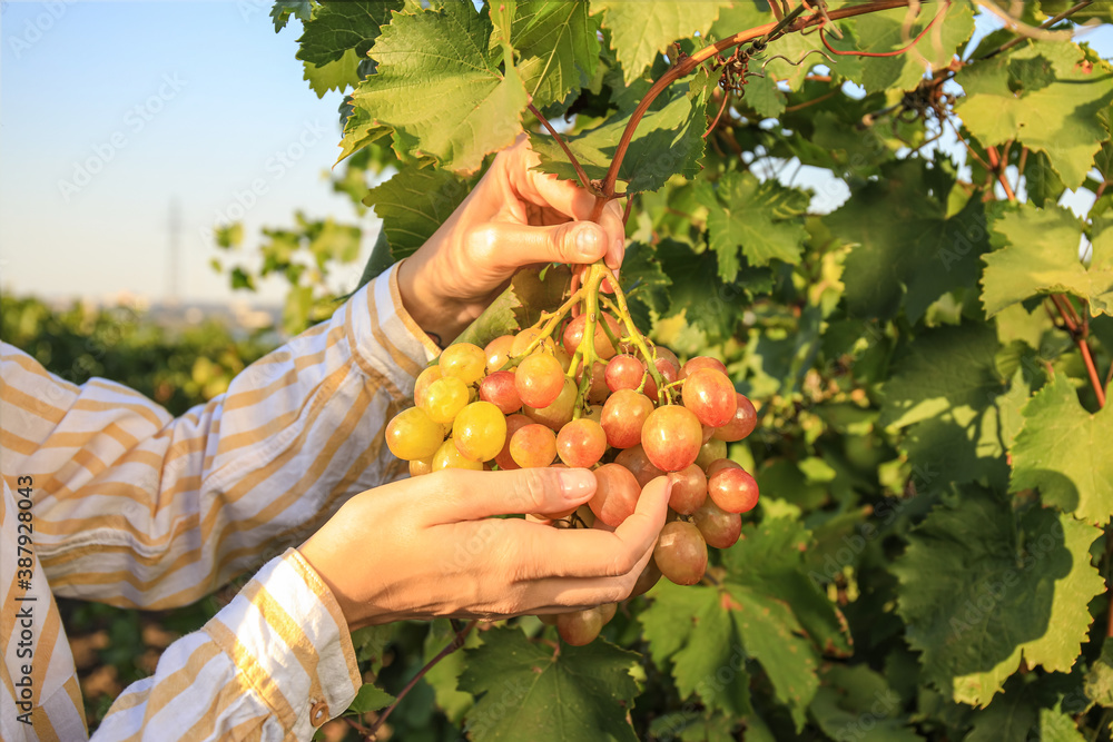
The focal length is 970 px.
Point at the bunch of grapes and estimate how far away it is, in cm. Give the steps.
Pixel: (593, 428)
Endpoints: (426, 368), (757, 495)
Apparent size = sqrt((757 - 426)**2 + (495 - 368)**2) = 355 px
Real size ~ 14.1 cm
Depth = focal length * real size / apparent size = 970 * 14.1 / 355 = 38.5 cm
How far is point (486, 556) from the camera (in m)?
0.37
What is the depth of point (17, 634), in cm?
44.1
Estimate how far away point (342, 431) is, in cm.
53.2
